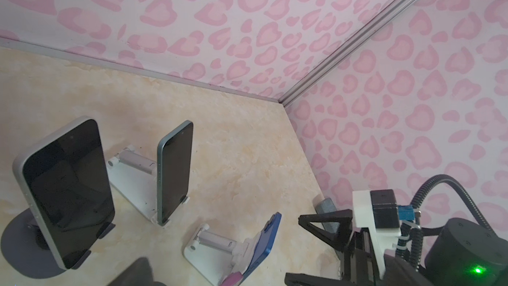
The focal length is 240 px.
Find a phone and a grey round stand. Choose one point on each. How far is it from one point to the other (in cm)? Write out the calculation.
Phone: at (59, 169), depth ≈ 20.6 cm
Grey round stand: at (32, 260), depth ≈ 27.4 cm
Offset in the image plane ≈ 13.8 cm
Depth offset = 27.4 − 20.6 = 6.8 cm
Straight-line distance = √(offset in the image plane² + depth offset²) = √(13.8² + 6.8²) = 15.4 cm
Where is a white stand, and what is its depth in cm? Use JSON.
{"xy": [219, 255], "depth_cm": 43.4}
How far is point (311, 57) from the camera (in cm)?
78.5
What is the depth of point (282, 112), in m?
0.882
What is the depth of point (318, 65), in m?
0.848
